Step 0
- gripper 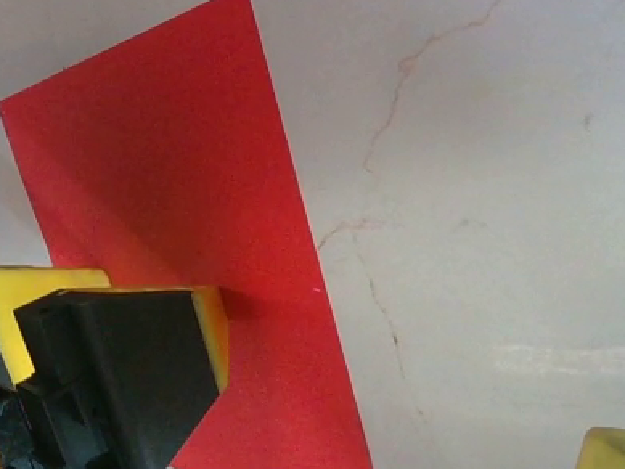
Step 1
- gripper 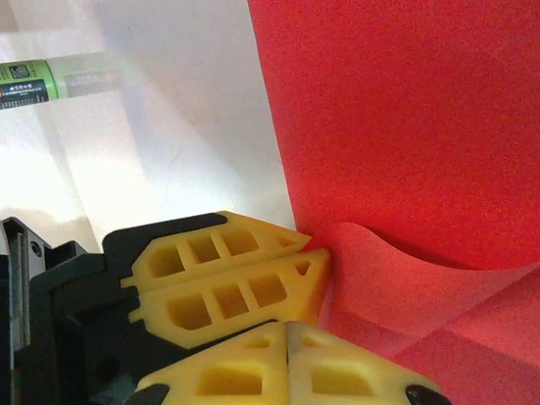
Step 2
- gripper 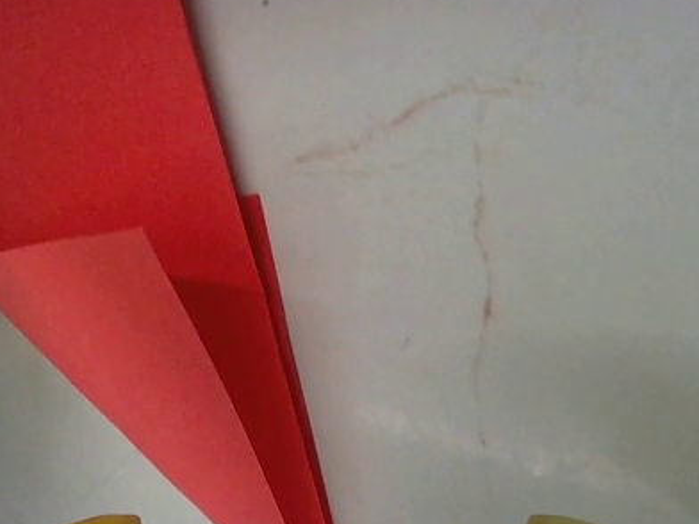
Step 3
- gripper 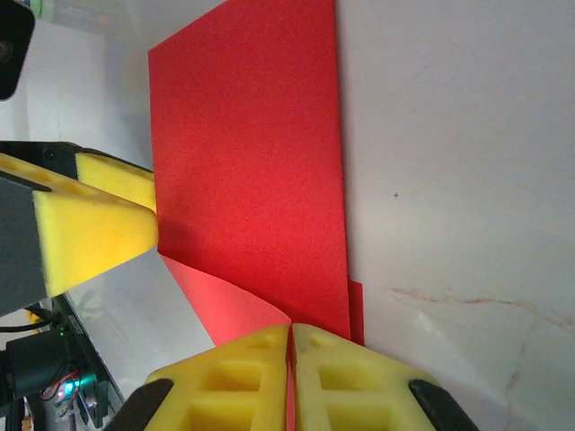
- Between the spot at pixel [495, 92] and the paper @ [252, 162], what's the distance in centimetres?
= 8.7
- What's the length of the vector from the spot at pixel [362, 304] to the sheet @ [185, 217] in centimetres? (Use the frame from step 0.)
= 8.0
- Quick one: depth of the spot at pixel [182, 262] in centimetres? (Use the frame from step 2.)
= 14.8
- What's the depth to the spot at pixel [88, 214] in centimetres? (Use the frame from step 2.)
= 16.3
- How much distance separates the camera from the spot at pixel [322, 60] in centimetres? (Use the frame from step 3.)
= 11.6
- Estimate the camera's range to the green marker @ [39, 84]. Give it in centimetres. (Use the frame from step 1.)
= 46.2
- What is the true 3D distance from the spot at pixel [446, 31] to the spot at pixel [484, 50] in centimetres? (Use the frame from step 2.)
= 0.7
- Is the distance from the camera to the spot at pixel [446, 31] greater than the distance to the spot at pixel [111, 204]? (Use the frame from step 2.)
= No
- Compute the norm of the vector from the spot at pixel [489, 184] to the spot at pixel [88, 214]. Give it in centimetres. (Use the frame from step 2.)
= 9.8
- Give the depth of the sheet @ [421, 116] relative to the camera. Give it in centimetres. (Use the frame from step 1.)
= 8.9
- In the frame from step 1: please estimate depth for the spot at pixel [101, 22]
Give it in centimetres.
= 25.8
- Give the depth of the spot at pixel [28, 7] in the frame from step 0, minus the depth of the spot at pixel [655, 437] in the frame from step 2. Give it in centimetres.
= 14.8
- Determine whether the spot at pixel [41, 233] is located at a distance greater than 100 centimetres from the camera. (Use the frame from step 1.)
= No
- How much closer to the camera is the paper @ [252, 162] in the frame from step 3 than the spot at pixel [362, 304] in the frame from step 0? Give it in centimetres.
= 4.1
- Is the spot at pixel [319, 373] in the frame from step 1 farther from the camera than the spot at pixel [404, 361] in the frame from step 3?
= No
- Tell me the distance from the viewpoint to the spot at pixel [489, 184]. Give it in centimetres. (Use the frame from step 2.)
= 11.1
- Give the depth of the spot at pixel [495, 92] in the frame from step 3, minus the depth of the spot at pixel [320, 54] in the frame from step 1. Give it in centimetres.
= -2.6
